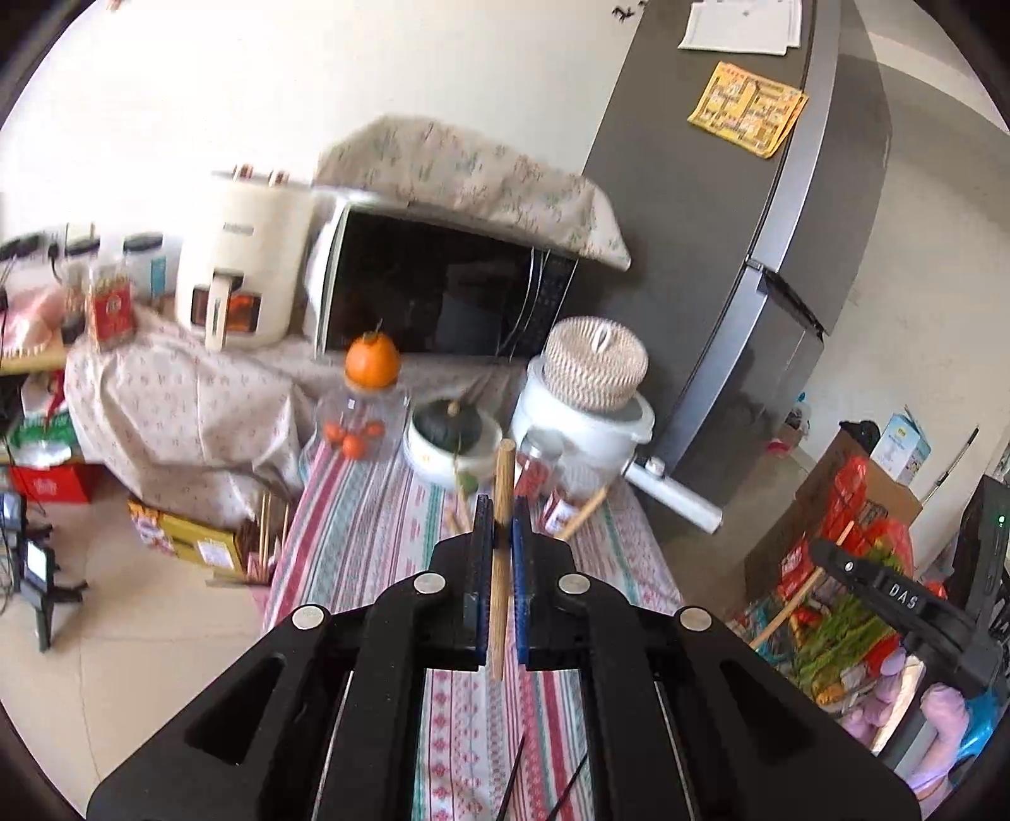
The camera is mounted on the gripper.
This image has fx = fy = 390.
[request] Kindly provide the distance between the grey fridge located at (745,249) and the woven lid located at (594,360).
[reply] about 0.40 m
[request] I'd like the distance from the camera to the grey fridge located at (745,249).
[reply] about 0.60 m
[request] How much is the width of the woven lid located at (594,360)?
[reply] about 0.15 m
